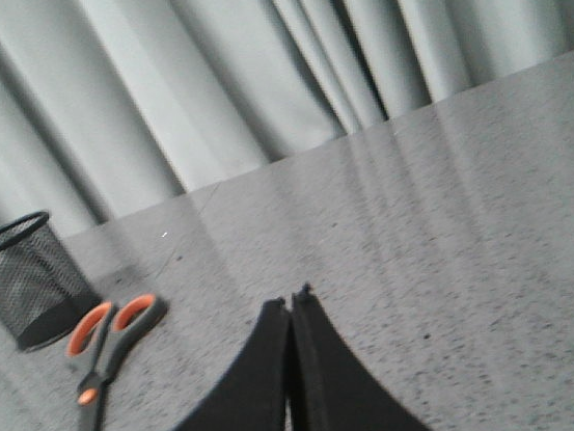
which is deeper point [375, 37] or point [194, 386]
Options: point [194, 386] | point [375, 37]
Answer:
point [375, 37]
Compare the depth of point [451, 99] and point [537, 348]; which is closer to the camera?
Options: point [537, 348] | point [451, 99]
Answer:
point [537, 348]
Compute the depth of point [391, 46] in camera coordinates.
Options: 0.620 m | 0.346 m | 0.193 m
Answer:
0.620 m
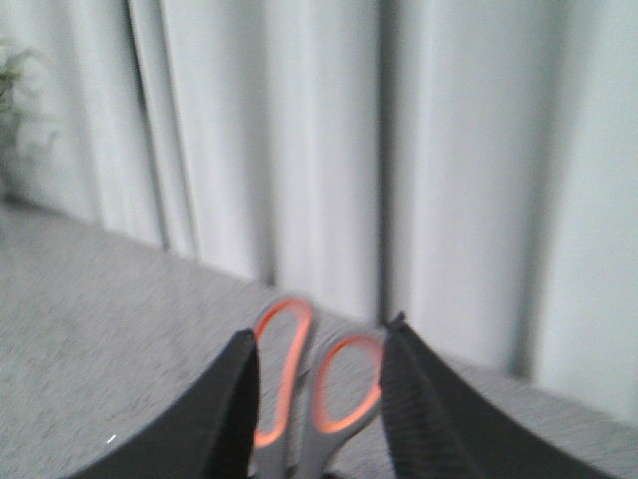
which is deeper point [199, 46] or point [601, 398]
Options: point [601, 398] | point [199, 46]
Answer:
point [199, 46]
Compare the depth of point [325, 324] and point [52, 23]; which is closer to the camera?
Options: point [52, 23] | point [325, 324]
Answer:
point [325, 324]
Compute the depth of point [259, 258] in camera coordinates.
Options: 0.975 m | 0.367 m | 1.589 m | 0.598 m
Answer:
0.598 m
